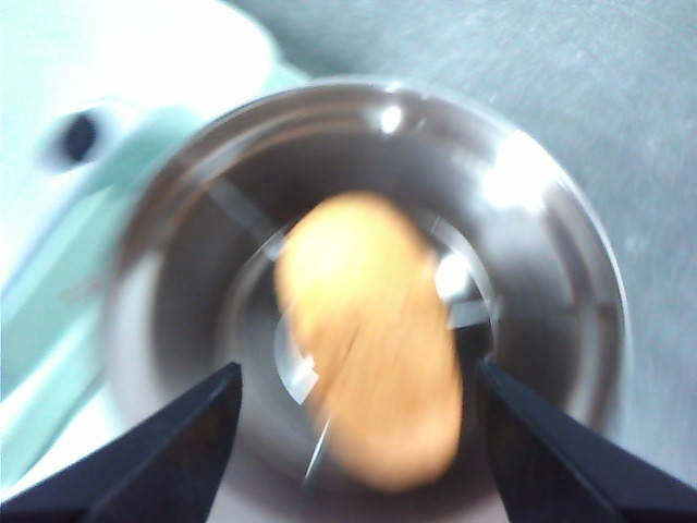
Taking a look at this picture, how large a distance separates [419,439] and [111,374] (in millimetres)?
95

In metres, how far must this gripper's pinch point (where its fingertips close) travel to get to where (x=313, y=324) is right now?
0.030

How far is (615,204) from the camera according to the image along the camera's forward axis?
28.6 cm

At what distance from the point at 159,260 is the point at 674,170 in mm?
286

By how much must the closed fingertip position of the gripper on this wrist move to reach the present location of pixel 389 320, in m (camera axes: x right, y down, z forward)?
(0.009, -0.011, 0.023)

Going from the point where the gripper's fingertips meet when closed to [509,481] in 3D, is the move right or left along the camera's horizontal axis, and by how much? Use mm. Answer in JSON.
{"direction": "right", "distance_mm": 30}

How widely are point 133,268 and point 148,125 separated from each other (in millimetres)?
62

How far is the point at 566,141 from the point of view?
11.53 inches

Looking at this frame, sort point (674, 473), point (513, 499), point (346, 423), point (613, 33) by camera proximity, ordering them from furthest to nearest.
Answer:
1. point (613, 33)
2. point (674, 473)
3. point (346, 423)
4. point (513, 499)

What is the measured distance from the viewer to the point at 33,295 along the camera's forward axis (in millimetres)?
190

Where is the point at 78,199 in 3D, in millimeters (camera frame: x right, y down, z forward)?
(-95, -21, 169)

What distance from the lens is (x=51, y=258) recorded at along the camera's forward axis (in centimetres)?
19.1

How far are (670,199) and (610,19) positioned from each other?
0.118 metres

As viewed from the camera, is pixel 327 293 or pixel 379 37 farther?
pixel 379 37

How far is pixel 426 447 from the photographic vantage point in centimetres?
14.4

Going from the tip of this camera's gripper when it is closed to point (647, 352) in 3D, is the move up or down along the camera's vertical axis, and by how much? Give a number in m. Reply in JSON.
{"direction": "down", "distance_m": 0.022}

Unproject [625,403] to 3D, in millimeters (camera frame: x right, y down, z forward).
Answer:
(146, 79, 269)

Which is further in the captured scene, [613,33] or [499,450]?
[613,33]

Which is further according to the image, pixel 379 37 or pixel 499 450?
pixel 379 37

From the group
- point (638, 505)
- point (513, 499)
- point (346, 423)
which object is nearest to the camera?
point (638, 505)

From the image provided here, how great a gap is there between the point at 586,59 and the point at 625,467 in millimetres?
290

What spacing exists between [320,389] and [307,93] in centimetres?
9.3

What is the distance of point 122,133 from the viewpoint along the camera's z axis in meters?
0.171

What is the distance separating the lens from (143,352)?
0.514 feet

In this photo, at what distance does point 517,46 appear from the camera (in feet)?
0.997

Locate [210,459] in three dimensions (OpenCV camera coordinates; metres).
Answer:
(-0.030, 0.041, 0.102)

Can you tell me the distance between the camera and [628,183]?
287mm
